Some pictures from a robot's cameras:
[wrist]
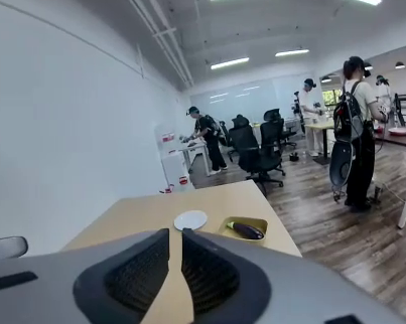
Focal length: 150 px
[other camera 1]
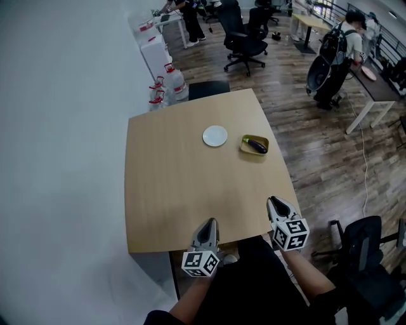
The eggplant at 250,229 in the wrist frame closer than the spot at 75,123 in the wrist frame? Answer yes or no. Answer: Yes.
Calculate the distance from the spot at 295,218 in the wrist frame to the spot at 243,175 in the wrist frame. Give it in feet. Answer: 4.9
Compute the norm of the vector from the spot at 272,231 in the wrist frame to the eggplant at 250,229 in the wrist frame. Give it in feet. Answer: 0.3
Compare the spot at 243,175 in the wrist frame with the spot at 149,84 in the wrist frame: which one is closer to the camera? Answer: spot at 149,84 in the wrist frame
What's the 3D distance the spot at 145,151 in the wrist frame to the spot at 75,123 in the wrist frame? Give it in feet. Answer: 3.2
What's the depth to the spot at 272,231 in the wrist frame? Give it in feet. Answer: 1.7
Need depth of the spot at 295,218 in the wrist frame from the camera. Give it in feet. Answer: 4.9
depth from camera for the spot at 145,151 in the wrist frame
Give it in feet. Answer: 5.5
